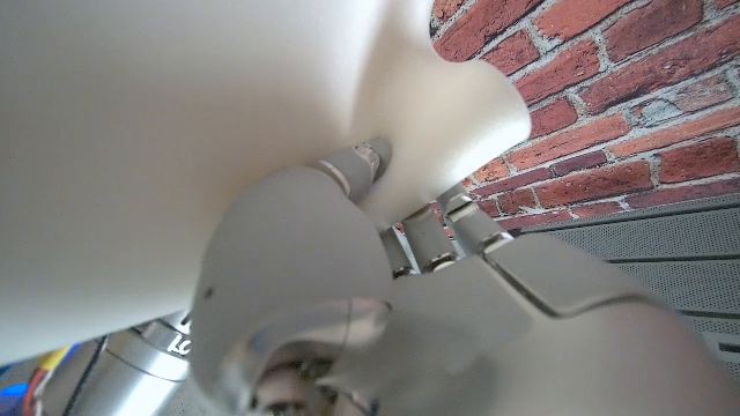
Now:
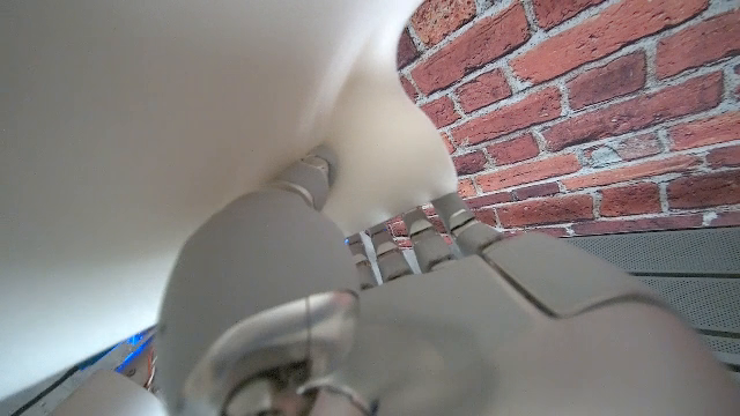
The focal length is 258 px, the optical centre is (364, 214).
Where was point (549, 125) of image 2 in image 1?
[587, 84]
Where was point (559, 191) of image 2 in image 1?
[606, 160]
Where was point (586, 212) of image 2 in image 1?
[643, 180]
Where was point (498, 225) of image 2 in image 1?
[538, 206]
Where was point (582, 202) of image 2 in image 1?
[636, 170]
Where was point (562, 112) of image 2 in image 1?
[601, 67]
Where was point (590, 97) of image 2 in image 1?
[633, 44]
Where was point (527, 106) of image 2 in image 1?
[559, 67]
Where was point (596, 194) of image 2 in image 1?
[652, 159]
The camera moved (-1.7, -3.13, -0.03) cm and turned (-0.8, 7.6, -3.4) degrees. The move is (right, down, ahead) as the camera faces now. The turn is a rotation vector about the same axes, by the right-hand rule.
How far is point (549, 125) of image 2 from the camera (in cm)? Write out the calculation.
In image 1: (587, 84)
Lens distortion: small, but non-square pixels can throw off triangulation
Depth by eye ≈ 44.8 cm
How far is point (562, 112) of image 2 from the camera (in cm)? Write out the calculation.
In image 1: (601, 67)
Lens distortion: small, but non-square pixels can throw off triangulation
Depth by eye ≈ 42.3 cm
